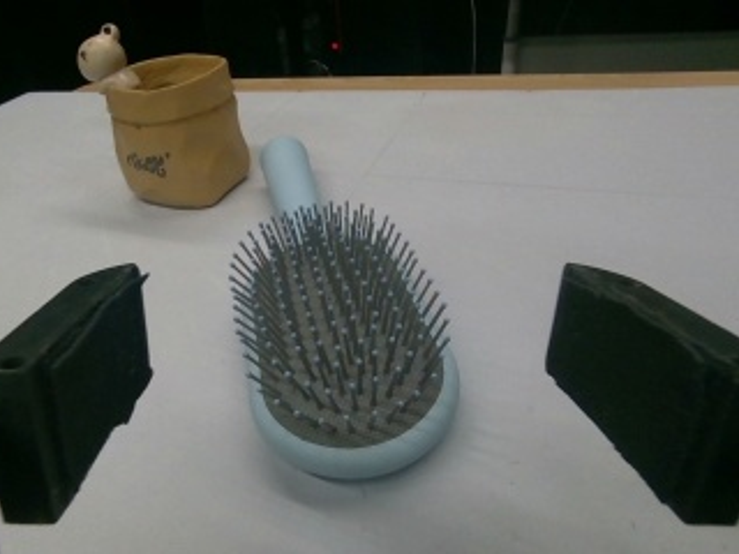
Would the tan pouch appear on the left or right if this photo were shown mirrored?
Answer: right
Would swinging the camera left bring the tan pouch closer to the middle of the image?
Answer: yes
